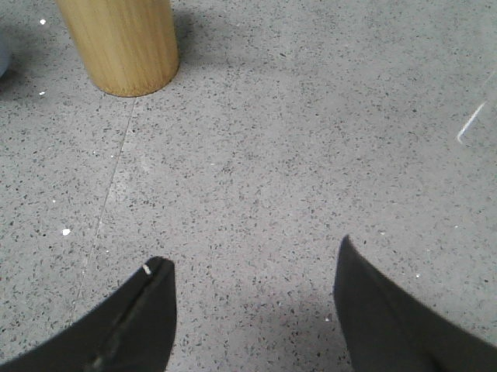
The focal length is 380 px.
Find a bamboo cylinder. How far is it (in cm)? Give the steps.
Position in the image: (125, 39)
Edge pixels: (77, 48), (176, 48)
Span in the image = 176 - 77 = 99 px
Physical span ~ 7.7 cm
Depth = focal length * physical span / span in the image = 380 * 7.7 / 99 = 29.6 cm
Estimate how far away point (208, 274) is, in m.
0.253
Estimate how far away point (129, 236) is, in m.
0.265
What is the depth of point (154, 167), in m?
0.294
